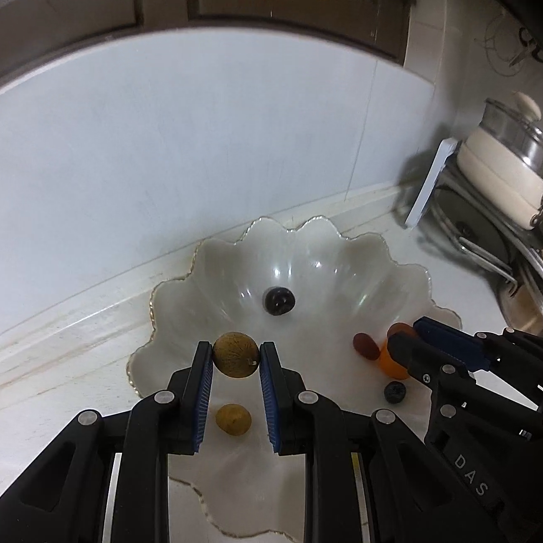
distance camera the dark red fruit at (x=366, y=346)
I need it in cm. Roughly 22.1 cm.
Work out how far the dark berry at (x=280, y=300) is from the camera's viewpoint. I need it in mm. Roughly 243 mm.
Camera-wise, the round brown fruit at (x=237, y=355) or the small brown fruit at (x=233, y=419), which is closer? The round brown fruit.
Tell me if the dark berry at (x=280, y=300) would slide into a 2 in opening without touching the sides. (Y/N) Y.
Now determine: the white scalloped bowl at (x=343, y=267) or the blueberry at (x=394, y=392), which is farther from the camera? The white scalloped bowl.
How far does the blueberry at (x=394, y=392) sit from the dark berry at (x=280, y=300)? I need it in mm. Roughly 145 mm.
